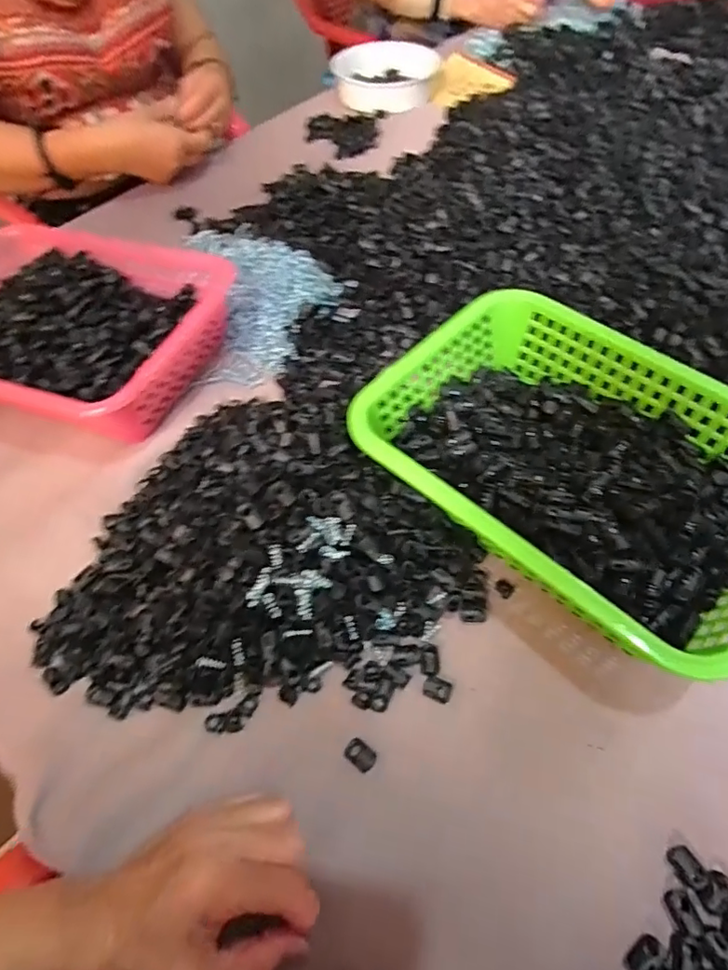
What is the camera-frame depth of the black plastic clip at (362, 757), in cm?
35.3
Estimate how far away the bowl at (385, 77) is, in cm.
90.3
